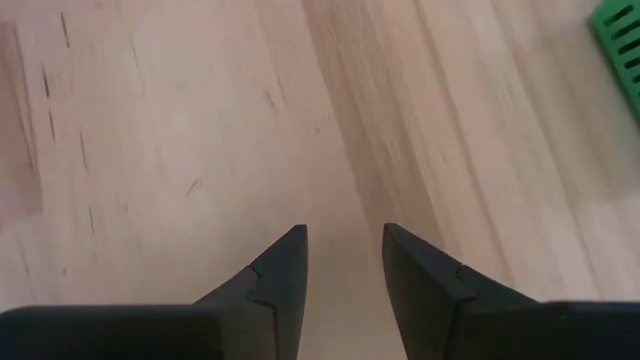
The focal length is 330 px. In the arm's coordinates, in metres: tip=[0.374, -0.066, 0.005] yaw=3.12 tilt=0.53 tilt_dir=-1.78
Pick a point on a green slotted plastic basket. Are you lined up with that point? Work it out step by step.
Green slotted plastic basket: pixel (623, 25)
Spot straight below the gripper: (339, 236)
Offset right in the image ≈ 0.118 m
Offset up in the image ≈ 0.088 m
Image right, in the arm's axes = (cos(yaw), sin(yaw)) = (cos(3.12), sin(3.12)) = (-1.000, 0.022)
Image up, in the arm's axes = (-sin(yaw), cos(yaw)) = (-0.022, -1.000)
Move = offset right × image right + offset up × image up = 0.118 × (-1.000, 0.022) + 0.088 × (-0.022, -1.000) = (-0.120, -0.085) m
New position = tip + move = (0.374, -0.066) + (-0.120, -0.085) = (0.254, -0.151) m
Distance to move = √((-0.120)² + (-0.085)²) = 0.147 m
Lined up (within 0.02 m)? 0.147 ≥ 0.02, so no
